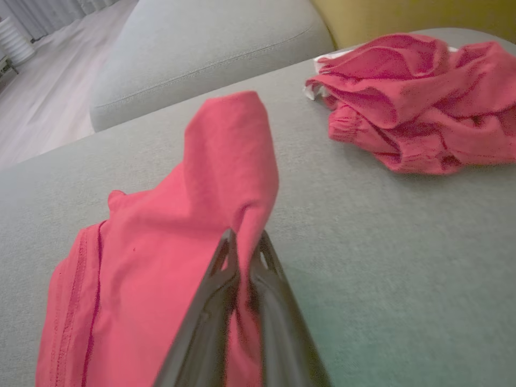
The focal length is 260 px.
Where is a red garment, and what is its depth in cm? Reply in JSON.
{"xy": [439, 109], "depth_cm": 19.3}
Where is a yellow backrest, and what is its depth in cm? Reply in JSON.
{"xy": [360, 19], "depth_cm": 43.7}
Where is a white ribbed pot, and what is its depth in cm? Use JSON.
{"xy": [19, 49], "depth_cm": 257.7}
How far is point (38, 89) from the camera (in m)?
1.931
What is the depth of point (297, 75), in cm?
34.3
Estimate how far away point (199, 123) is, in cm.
9.7
